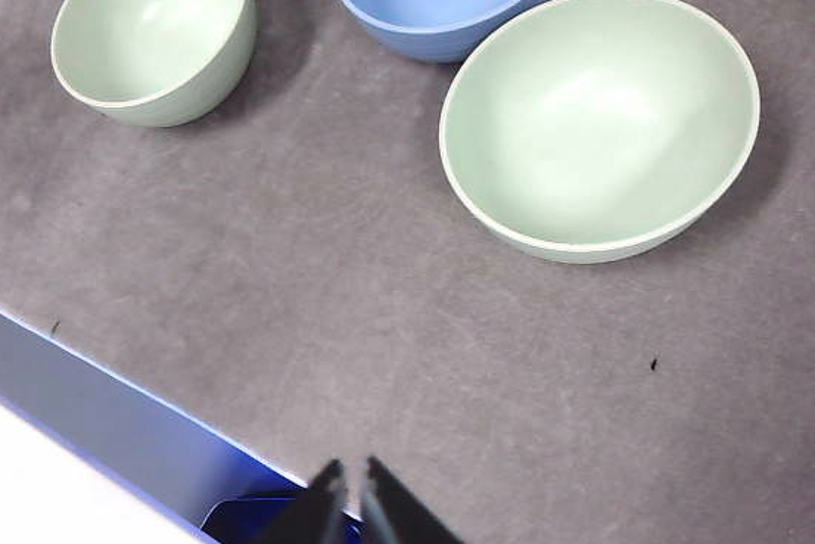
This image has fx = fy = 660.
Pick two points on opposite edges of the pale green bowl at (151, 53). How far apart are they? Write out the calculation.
Physical size: about 12.2 cm
Opposite edges: (52, 61), (249, 61)
Apparent size = 249 - 52 = 197 px
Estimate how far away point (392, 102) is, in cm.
39.9
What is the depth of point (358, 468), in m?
0.34
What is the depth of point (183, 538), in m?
0.35
